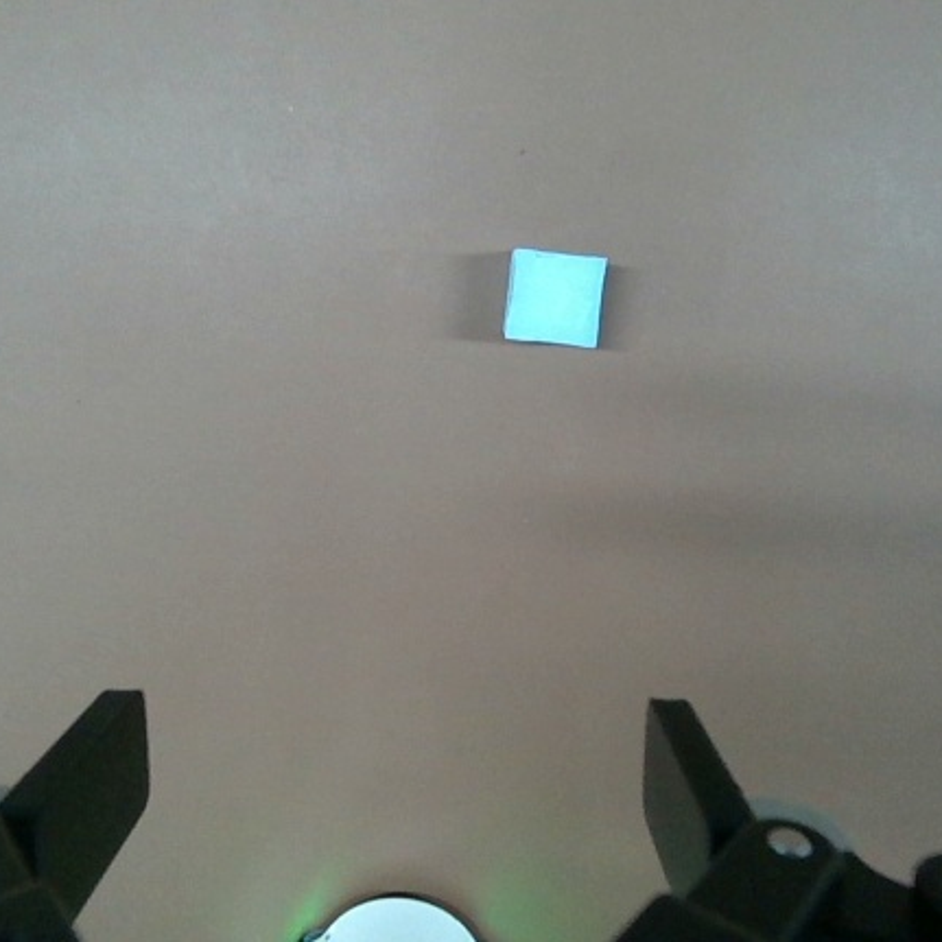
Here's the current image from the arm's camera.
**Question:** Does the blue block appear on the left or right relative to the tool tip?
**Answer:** Right.

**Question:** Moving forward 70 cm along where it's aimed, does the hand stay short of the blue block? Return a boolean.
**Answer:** False

